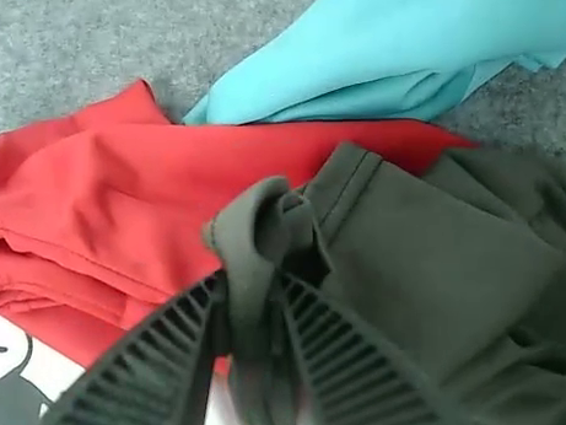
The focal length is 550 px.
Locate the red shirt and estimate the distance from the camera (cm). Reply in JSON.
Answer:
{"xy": [76, 206], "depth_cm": 20.6}

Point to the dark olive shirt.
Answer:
(468, 280)

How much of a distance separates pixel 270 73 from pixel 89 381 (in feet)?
0.53

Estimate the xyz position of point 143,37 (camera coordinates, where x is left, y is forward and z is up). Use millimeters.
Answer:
(77, 304, 97)

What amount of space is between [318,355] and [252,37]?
8.99 inches

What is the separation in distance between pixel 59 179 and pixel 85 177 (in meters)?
0.01

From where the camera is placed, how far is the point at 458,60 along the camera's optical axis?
213 millimetres

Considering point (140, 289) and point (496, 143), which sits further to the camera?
point (496, 143)

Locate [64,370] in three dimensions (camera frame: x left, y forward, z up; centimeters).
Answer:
(7.7, 19.7, -5.5)

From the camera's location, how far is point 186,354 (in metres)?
0.10

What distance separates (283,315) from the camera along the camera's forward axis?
11.6 cm

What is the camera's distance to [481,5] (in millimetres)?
207

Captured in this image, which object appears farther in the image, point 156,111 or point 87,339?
point 156,111

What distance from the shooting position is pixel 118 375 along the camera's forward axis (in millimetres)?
95

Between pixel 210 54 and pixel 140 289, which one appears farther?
pixel 210 54

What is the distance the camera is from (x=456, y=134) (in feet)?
0.88

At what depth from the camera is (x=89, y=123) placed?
10.76 inches

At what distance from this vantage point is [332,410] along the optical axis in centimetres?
8.9

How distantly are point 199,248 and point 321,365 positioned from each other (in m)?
0.12
